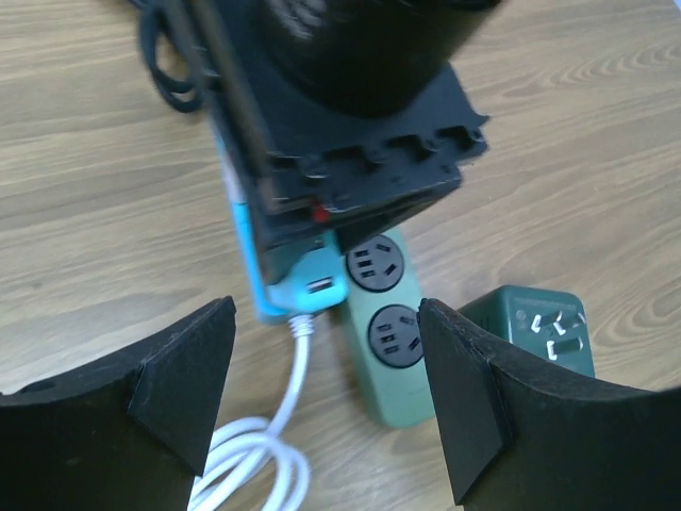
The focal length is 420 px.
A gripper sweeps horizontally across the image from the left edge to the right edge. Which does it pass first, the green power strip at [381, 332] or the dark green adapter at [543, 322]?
the green power strip

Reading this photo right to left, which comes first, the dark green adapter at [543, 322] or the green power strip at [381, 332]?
the dark green adapter

